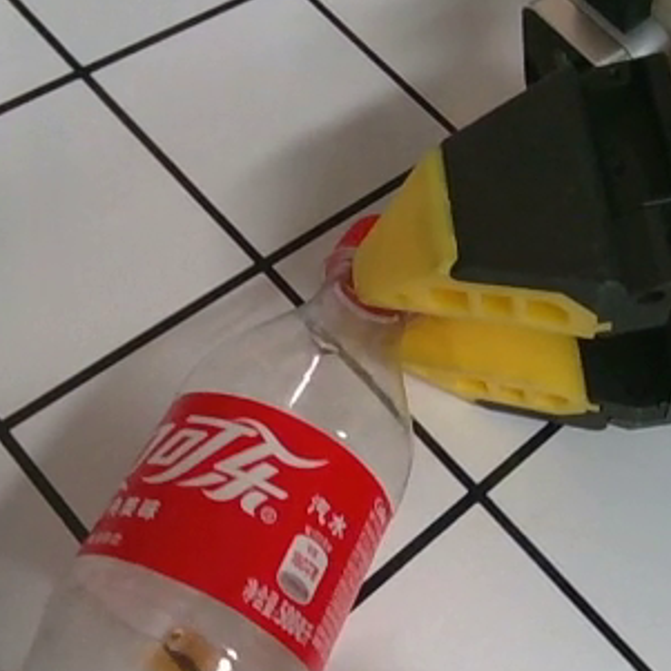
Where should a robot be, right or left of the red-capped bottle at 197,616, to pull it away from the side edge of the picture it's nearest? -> right
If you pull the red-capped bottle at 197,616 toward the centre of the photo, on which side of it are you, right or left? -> right
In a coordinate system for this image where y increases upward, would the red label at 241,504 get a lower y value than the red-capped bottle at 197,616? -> no
